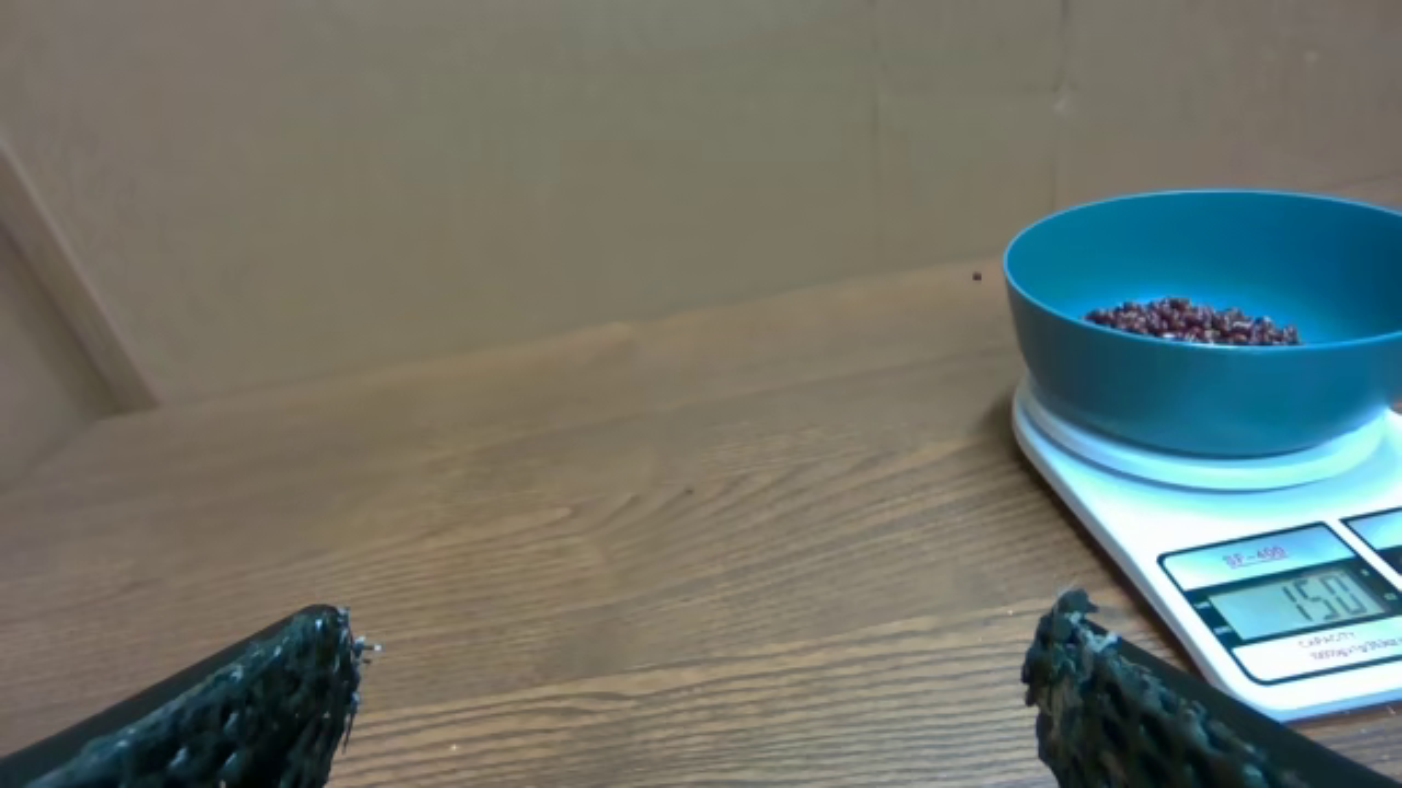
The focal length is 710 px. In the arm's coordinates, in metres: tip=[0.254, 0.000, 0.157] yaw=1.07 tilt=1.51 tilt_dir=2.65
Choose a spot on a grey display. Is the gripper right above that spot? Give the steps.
Grey display: at (1297, 592)
Going straight down, the gripper lands: below the picture
Gap right in the picture ≈ 0.193 m
Gap up in the picture ≈ 0.120 m
Picture right, in the arm's axes = (cos(yaw), sin(yaw)) = (cos(1.07), sin(1.07)) = (0.480, 0.877)
Picture up, in the arm's axes = (-sin(yaw), cos(yaw)) = (-0.877, 0.480)
Move = gap right × picture right + gap up × picture up = 0.193 × (0.480, 0.877) + 0.120 × (-0.877, 0.480) = (-0.013, 0.227) m
Goal = tip + move = (0.254, 0.000) + (-0.013, 0.227) = (0.241, 0.227) m
Length of the move = √((-0.013)² + 0.227²) = 0.227 m
Lined up (within 0.02 m)? 0.227 ≥ 0.02, so no
